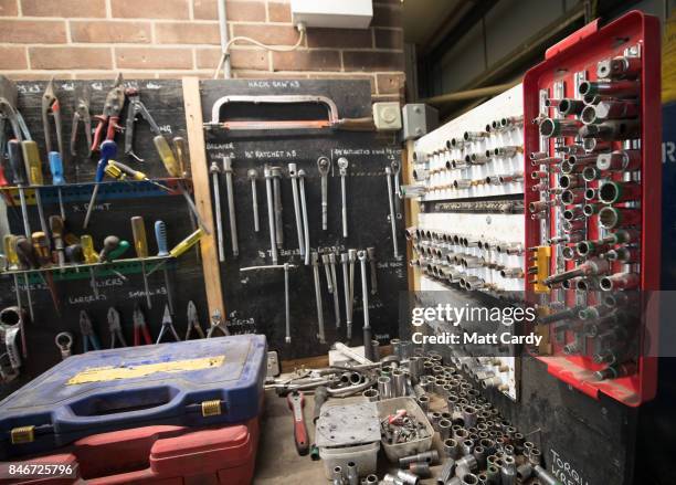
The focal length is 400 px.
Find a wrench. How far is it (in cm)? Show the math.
Location: (366, 308)
Opposite edges: (362, 250), (369, 359)
Span in pixels = sqrt((369 - 362)**2 + (359 - 250)**2) = 109 px
Real span ~ 28.3 cm
Distance from the camera = focal length * real span / span in pixels = 400 * 28.3 / 109 = 103.9 cm
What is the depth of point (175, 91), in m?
0.96
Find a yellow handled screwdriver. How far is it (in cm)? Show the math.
Location: (141, 250)
Opposite edges: (136, 215), (149, 307)
Span in pixels = sqrt((149 - 136)**2 + (307 - 215)**2) = 93 px
Real span ~ 21.3 cm
Distance from the camera = focal length * real span / span in pixels = 400 * 21.3 / 93 = 91.6 cm
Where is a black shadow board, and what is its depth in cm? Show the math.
Location: (362, 217)
Opposite edges: (292, 82), (320, 354)
Span in pixels = sqrt((320 - 292)**2 + (354 - 82)**2) = 273 px
Real span ~ 70.7 cm
Distance from the camera = focal length * real span / span in pixels = 400 * 70.7 / 273 = 103.6 cm
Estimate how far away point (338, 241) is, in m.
1.07
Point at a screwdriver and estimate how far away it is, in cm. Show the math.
Location: (35, 178)
Opposite edges: (28, 139), (48, 245)
Span in pixels = sqrt((48 - 28)**2 + (245 - 139)**2) = 108 px
Real span ~ 23.5 cm
Distance from the camera = focal length * real span / span in pixels = 400 * 23.5 / 108 = 87.0 cm
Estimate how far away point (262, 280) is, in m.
1.04
